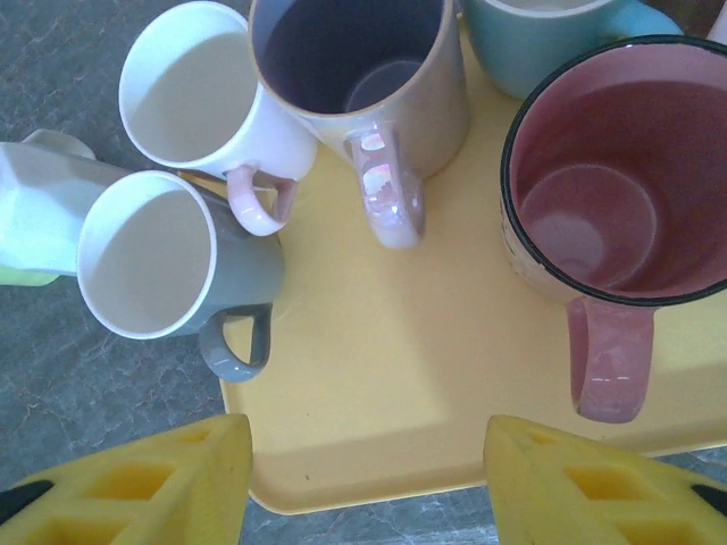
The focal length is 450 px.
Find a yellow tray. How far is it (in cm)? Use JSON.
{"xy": [402, 346], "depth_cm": 27.4}
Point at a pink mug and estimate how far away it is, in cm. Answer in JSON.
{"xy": [615, 158], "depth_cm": 23.1}
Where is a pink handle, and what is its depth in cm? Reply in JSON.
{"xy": [611, 335], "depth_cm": 14.9}
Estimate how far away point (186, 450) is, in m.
0.073
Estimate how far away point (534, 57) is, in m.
0.194
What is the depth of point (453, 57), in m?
0.183
